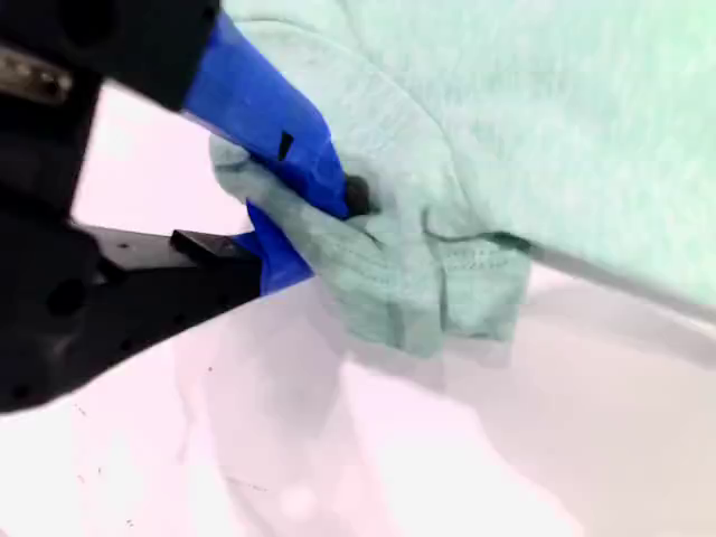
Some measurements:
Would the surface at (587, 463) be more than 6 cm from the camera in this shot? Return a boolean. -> True
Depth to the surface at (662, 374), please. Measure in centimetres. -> 7.1
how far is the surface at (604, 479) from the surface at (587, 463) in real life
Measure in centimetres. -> 0.3
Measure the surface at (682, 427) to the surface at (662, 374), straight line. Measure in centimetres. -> 0.9
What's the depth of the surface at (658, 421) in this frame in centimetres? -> 7.1
